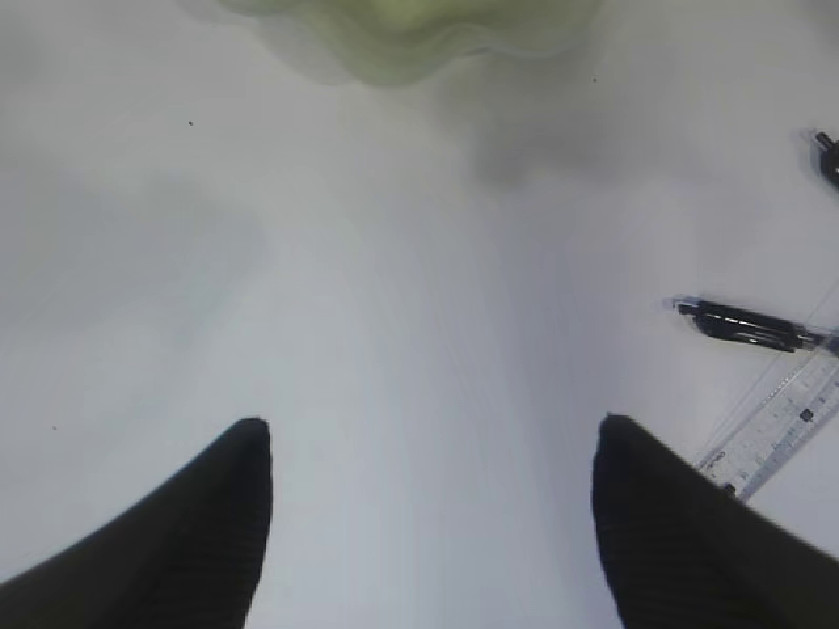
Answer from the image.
On which side, left or right, of the fingers is the black pen? Use a full sentence. Answer: In this image, the black pen sits on the gripper's right.
How far laterally do the gripper fingers have to travel to be aligned with the ruler? Use a full sentence. Answer: The lateral shift required before the jaws line up with the ruler is 16.3 cm right.
What's the forward offset of the black pen from the fingertips along the tool axis? Use a full sentence. Answer: Measured along the approach axis, the fingertips are short of the black pen by 17.9 cm.
